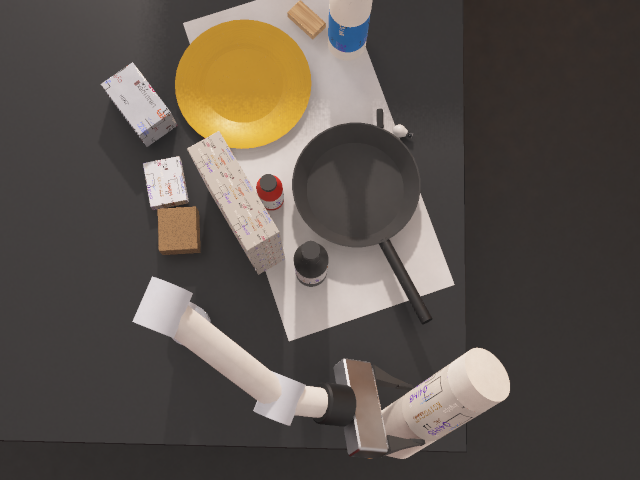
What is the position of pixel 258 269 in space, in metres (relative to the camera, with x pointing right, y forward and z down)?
(-0.111, 1.476, 0.053)

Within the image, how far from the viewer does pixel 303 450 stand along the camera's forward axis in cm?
220.6

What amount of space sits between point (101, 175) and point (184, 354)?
1.248 ft

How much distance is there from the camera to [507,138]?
2.372 m

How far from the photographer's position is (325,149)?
156.4 centimetres

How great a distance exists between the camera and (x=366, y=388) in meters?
1.262

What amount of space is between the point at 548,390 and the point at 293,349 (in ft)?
3.354

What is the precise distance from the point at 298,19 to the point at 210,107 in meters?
0.246

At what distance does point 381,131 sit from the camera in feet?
5.050

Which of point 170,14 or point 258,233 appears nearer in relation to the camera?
point 258,233

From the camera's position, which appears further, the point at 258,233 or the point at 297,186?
the point at 297,186

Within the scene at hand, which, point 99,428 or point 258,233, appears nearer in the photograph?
point 258,233

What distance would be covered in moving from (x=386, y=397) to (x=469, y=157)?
3.494ft

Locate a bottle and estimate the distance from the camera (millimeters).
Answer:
(311, 263), 1342 millimeters

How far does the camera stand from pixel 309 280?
1.438 meters

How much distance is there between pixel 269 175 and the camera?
4.713 feet

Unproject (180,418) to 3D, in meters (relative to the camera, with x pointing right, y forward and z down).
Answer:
(-0.254, 1.480, 0.324)

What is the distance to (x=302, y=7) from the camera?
1.606 metres
